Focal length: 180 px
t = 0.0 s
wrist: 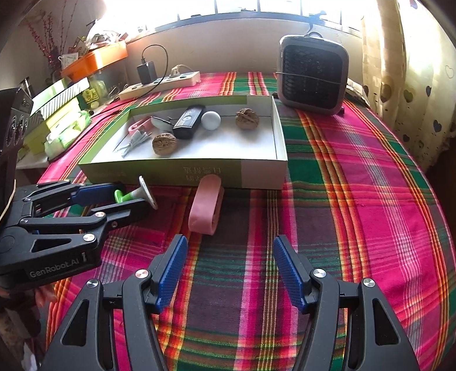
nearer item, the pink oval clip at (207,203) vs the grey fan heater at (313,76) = pink oval clip
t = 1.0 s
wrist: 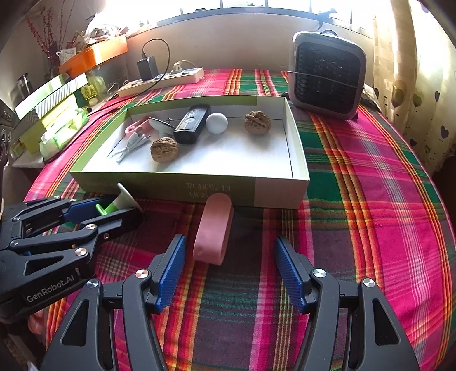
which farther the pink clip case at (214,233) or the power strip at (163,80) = power strip
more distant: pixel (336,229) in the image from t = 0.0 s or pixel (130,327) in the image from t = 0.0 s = pixel (336,229) in the image from t = 0.0 s
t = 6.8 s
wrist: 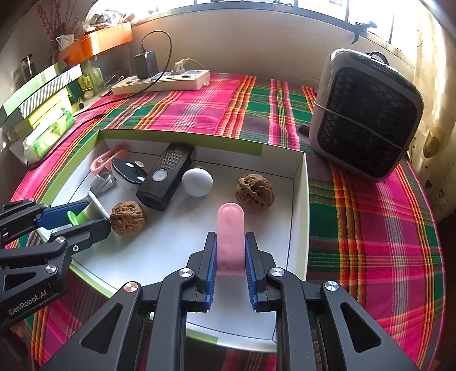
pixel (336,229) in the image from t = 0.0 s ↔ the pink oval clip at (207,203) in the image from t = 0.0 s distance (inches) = 4.3
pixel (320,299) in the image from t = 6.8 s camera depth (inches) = 2.3
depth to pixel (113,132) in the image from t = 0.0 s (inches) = 9.0
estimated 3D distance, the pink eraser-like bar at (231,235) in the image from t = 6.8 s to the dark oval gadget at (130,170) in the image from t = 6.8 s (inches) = 4.2
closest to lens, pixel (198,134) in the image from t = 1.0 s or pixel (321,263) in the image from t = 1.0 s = pixel (321,263) in the image from t = 1.0 s
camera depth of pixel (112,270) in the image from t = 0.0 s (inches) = 4.6
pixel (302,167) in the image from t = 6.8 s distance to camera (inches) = 5.4
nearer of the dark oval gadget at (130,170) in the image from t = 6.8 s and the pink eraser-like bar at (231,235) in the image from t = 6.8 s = pink eraser-like bar
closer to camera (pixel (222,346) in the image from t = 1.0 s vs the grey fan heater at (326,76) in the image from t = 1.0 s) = pixel (222,346) in the image from t = 1.0 s
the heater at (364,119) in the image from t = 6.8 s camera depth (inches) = 4.9
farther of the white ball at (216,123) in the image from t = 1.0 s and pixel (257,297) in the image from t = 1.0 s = white ball at (216,123) in the image from t = 1.0 s
